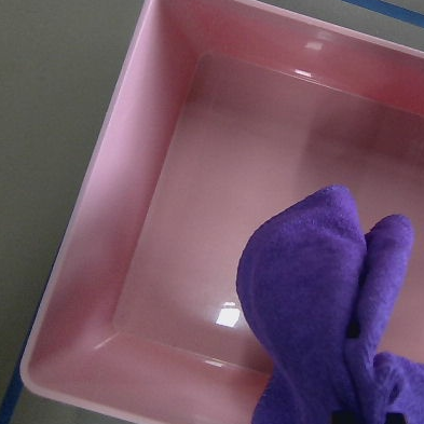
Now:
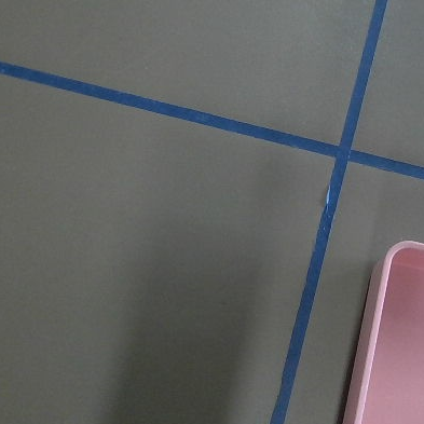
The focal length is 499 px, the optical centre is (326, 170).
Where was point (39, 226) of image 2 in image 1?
out of view
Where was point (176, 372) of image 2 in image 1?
out of view
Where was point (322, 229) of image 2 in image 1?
hidden
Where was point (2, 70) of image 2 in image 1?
out of view
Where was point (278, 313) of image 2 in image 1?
[97, 92]
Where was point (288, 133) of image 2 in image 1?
out of view
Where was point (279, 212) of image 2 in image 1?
out of view
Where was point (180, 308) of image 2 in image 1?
out of view
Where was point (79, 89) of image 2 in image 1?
out of view
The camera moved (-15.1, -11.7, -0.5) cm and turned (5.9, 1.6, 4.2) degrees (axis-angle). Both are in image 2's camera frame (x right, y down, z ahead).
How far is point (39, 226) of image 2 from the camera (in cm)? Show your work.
Same point in image 1: out of view, so can't triangulate
Depth by eye ≈ 38.5 cm
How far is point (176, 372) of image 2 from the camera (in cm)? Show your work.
Same point in image 1: out of view, so can't triangulate
Depth by eye ≈ 37.2 cm
